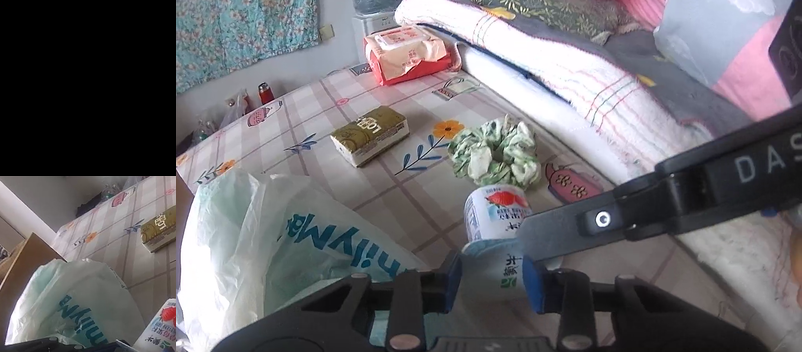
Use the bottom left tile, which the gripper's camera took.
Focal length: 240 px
Operator: whats closer to the camera pixel (x=30, y=237) or the wooden board at (x=9, y=280)
Reply in plain English.
Robot: In this photo, of pixel (x=30, y=237) and the wooden board at (x=9, y=280), the one closer to the camera is the wooden board at (x=9, y=280).
Operator: whats closer to the camera the white plastic bag at (x=71, y=300) or pixel (x=145, y=243)
Reply in plain English.
Robot: In this photo, of the white plastic bag at (x=71, y=300) and pixel (x=145, y=243), the one closer to the camera is the white plastic bag at (x=71, y=300).
Operator: whats closer to the camera pixel (x=30, y=182) or pixel (x=147, y=193)
Reply in plain English.
Robot: In this photo, of pixel (x=30, y=182) and pixel (x=147, y=193), the one closer to the camera is pixel (x=147, y=193).
